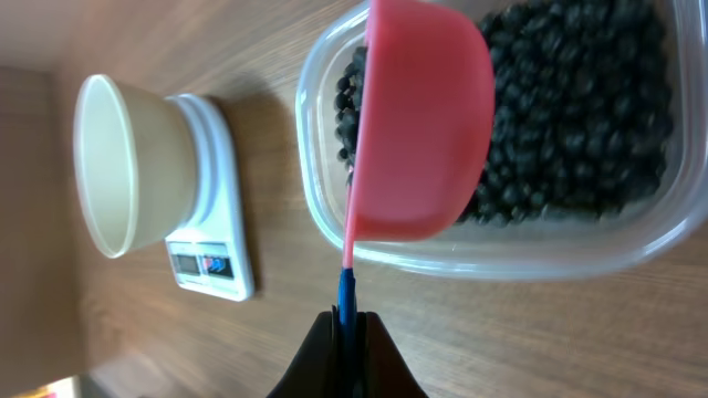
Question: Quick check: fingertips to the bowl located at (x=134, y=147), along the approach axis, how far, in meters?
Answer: 0.195 m

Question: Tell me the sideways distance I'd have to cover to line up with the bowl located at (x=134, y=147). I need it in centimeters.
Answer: left 16.9 cm

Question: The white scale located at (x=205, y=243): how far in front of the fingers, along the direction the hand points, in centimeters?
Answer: 25.5 cm

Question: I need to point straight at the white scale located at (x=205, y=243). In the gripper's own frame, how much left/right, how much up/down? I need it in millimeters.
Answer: left 157 mm, then down 132 mm

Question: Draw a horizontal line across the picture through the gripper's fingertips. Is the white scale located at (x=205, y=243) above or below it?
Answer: above

